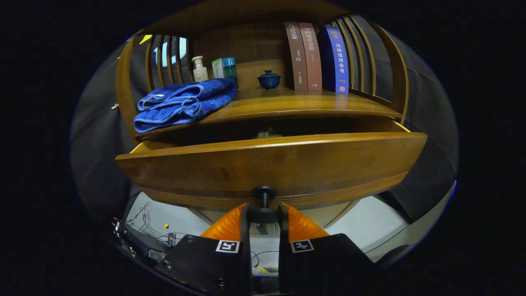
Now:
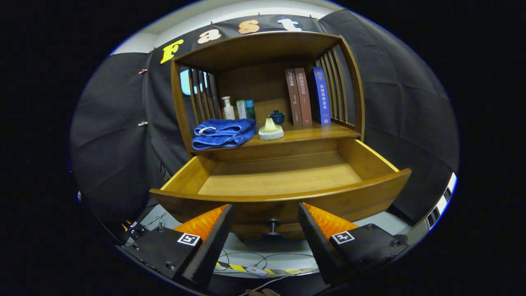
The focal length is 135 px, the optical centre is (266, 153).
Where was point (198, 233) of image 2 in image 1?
on the gripper
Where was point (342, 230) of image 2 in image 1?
on the gripper
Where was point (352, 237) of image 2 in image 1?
on the gripper
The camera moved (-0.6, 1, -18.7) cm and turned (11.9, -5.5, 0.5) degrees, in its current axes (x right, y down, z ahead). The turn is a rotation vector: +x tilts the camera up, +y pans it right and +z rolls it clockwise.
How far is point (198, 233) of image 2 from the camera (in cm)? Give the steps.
Match in image 1: it moves with the camera, so can't triangulate
Depth ≈ 7.6 cm
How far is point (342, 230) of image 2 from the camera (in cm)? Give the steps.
Match in image 1: it moves with the camera, so can't triangulate
Depth ≈ 7.4 cm
